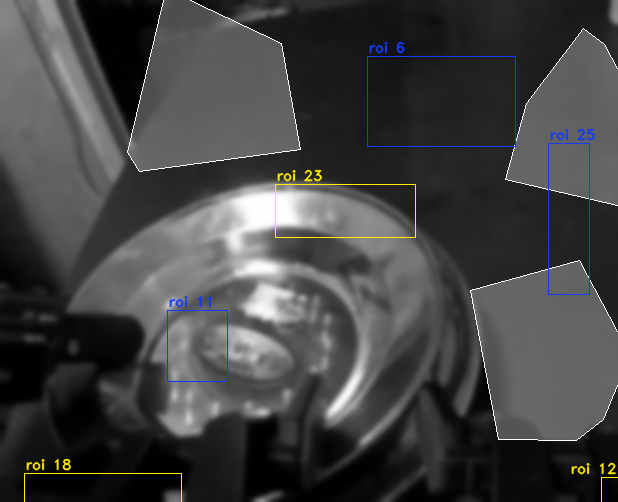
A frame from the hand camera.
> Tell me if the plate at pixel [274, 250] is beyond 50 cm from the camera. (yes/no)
No.
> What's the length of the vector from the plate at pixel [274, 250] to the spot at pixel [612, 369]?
~15.6 cm.
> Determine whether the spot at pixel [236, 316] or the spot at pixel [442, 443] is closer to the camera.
The spot at pixel [442, 443].
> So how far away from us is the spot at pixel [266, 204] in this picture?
~24.0 cm.
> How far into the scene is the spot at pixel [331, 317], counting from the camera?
~20.7 cm.
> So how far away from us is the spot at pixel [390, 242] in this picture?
~20.6 cm.
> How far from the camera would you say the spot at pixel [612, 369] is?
~21.0 cm.
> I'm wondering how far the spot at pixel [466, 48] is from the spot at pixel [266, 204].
~29.3 cm.
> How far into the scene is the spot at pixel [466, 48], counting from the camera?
~43.9 cm.
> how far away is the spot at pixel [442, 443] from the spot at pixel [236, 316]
~13.3 cm.
